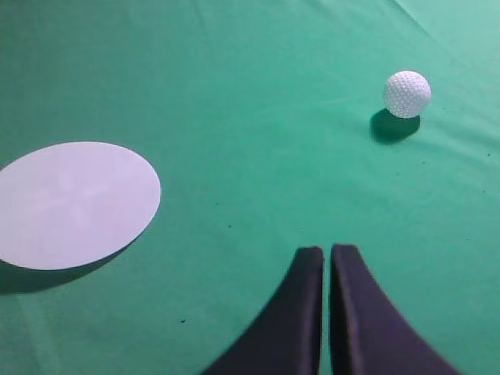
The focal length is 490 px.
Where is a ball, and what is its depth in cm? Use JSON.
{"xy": [407, 90], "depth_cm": 39.8}
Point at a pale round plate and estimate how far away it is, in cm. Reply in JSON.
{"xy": [78, 200], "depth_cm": 35.2}
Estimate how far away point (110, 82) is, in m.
0.471
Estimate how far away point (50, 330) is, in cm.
28.9
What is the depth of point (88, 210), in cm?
34.6
